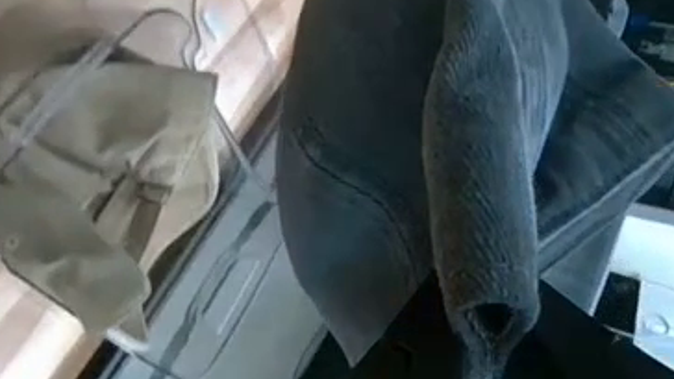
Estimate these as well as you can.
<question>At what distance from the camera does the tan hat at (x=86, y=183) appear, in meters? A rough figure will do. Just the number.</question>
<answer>0.44</answer>
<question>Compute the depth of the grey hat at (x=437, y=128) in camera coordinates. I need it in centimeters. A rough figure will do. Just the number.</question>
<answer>9</answer>
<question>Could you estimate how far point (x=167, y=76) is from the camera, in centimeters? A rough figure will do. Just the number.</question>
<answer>41</answer>
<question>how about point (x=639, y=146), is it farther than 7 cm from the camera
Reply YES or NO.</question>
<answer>YES.</answer>
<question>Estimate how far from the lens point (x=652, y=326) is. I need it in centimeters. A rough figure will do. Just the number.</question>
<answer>471</answer>
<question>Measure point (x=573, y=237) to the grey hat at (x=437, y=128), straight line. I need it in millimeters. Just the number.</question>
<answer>60</answer>
